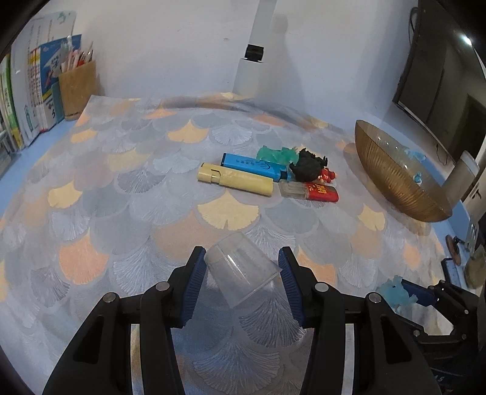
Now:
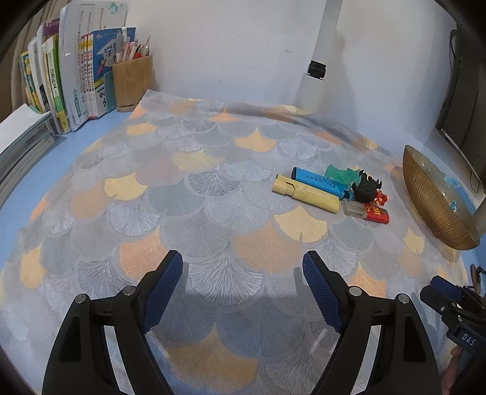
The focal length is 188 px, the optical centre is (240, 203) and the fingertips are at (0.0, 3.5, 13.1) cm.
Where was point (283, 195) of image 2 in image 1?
[209, 183]
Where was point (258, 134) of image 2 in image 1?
[191, 125]
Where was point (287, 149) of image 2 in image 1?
[220, 136]
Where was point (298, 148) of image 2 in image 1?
[231, 134]
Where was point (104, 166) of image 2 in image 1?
[49, 177]
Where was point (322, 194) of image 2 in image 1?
[253, 178]
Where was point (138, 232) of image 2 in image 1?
[73, 236]
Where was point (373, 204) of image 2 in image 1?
[317, 183]
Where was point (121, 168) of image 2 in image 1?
[62, 177]
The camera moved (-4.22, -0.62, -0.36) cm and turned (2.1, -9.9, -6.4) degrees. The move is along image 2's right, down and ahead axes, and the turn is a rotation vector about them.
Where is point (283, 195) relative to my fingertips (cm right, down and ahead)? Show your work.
Same point in image 1: (209, 183)
Lens distortion: small
With the camera's turn undone = (209, 183) rotated by (-2.1, 9.9, 6.4) degrees = (244, 189)
Parallax in x = 244 - 283 = -39 px
Pixels from centre = 244 - 240 = 4 px
Depth = (focal length × move right - pixels from centre × move ahead) / parallax = (188 × (-4.22) - 4 × (-0.36)) / (-39) = (-793.36 - (-1.44)) / (-39) = -791.92 / (-39) = 20.3 cm
Right of the camera = (x - centre x) × depth / focal length = (283 - 240) × 20.3 / 188 = 4.6 cm
Down from the camera = (y - centre y) × depth / focal length = (195 - 203) × 20.3 / 188 = -0.9 cm
Offset = (right, down, depth) - fingertips = (4.6, -0.9, 20.3) - (0.0, 3.5, 13.1) = (4.6, -4.4, 7.2) cm
Between the fingers? no
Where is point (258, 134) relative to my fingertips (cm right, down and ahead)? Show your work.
Same point in image 1: (191, 125)
Lens distortion: too large to triangulate
Estimated depth ≈ 27.0 cm
Right of the camera ≈ 2.7 cm
Down from the camera ≈ -10.4 cm
Offset = (right, down, depth) - fingertips = (2.7, -10.4, 27.0) - (0.0, 3.5, 13.1) = (2.7, -13.9, 13.9) cm
Between the fingers? no
